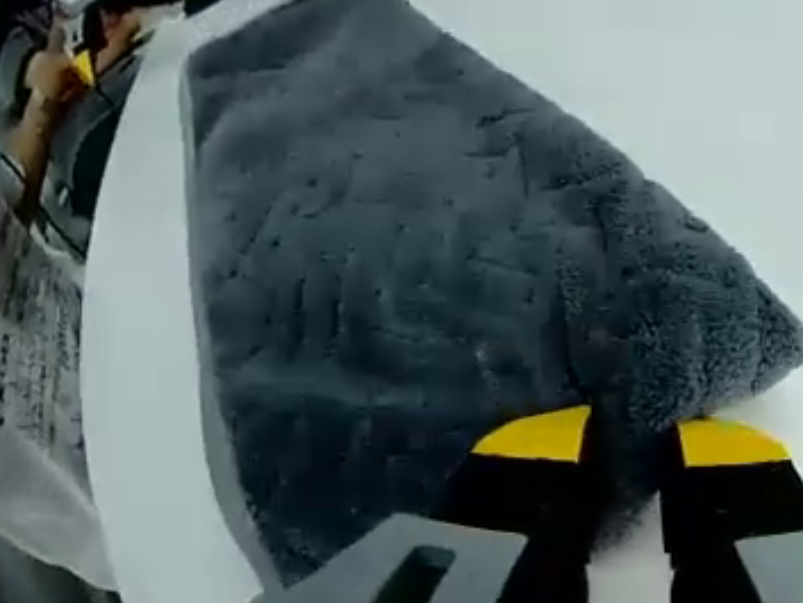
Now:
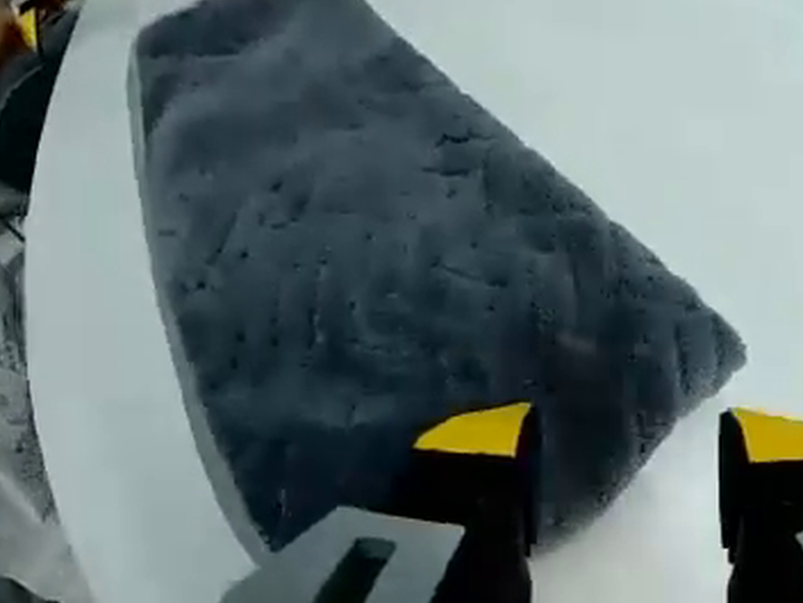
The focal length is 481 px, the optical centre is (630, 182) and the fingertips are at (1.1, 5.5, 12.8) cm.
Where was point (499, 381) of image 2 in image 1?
[543, 377]
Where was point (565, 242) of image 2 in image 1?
[604, 215]
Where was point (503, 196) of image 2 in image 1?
[539, 170]
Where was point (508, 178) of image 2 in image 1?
[544, 150]
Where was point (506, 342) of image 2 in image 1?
[546, 335]
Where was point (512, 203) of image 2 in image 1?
[548, 176]
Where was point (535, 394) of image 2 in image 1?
[582, 392]
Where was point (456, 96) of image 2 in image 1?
[497, 78]
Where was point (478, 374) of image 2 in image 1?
[522, 370]
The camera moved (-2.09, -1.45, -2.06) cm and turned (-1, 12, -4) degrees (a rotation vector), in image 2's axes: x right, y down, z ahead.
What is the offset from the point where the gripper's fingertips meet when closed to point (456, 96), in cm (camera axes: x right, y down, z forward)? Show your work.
Same point in image 1: (497, 78)
Lens distortion: small
With the camera's turn undone = (497, 78) rotated by (1, -12, 4) degrees = (388, 46)
Parallax in x = 388 − 456 = -68 px
Pixels from centre = 388 − 630 = -242 px
Depth = (focal length × move right − pixels from centre × move ahead) / parallax = (481 × (-2.09) − (-242) × (-2.06)) / (-68) = (-1005.29 − 498.52) / (-68) = -1503.81 / (-68) = 22.1 cm
Right of the camera ≈ -8.5 cm
Down from the camera ≈ -4.2 cm
Offset = (right, down, depth) − fingertips = (-8.5, -4.2, 22.1) − (1.1, 5.5, 12.8) = (-9.6, -9.7, 9.3) cm
Would the fingertips close on that exact spot? no
